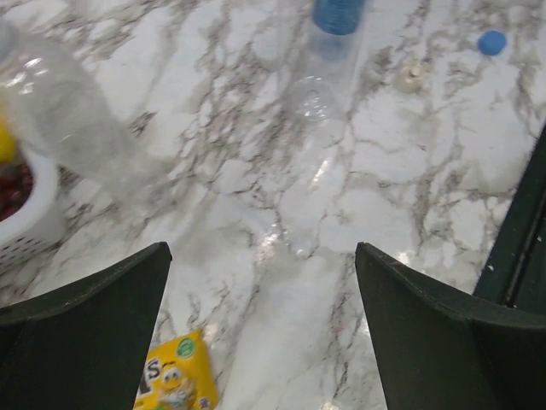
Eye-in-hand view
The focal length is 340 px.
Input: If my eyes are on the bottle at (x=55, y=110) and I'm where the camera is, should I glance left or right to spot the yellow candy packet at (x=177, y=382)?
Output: Right
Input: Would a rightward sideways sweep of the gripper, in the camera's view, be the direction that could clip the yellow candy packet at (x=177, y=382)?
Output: No
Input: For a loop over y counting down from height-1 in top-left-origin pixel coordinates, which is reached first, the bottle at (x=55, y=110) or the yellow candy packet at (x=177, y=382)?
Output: The yellow candy packet
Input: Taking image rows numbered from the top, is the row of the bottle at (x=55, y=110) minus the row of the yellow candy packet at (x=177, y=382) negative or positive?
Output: Negative
